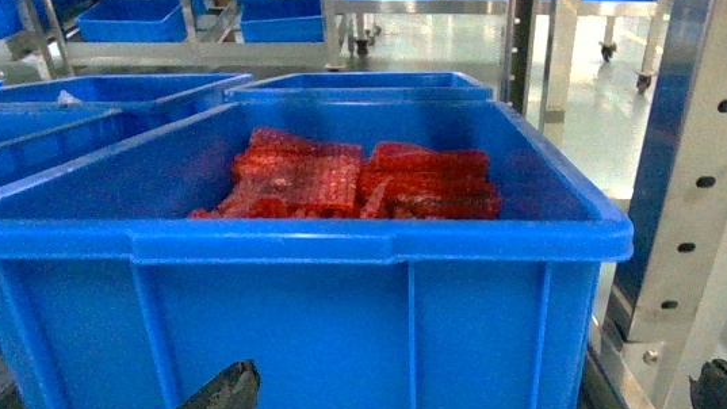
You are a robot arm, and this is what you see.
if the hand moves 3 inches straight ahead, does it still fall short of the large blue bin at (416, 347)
yes
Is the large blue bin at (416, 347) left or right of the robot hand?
left
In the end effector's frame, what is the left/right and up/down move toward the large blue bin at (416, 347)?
left 0.6 inches, then down 4.4 inches
